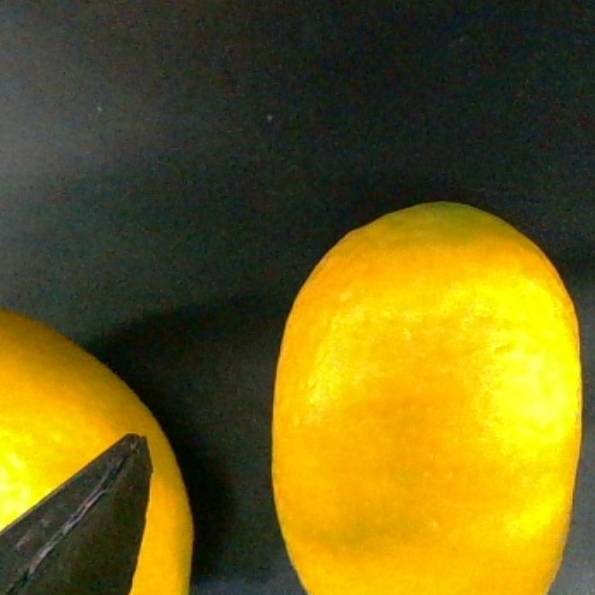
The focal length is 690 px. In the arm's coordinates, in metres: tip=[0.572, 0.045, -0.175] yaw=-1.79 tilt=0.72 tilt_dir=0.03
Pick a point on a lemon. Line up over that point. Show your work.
Lemon: pixel (427, 408)
Where the gripper would land: (421, 462)
Offset right in the picture ≈ 0.001 m
Offset up in the picture ≈ 0.008 m
Picture right, in the arm's axes = (cos(yaw), sin(yaw)) = (cos(-1.79), sin(-1.79)) = (-0.217, -0.976)
Picture up, in the arm's axes = (-sin(yaw), cos(yaw)) = (0.976, -0.217)
Move = offset right * picture right + offset up * picture up = 0.001 * (-0.217, -0.976) + 0.008 * (0.976, -0.217) = (0.008, -0.003) m
Target = tip + move = (0.572, 0.045) + (0.008, -0.003) = (0.580, 0.042) m
Length of the move = sqrt(0.008^2 + (-0.003)^2) = 0.009 m
Lined up before moving (within 0.02 m)? 0.009 < 0.02, so yes
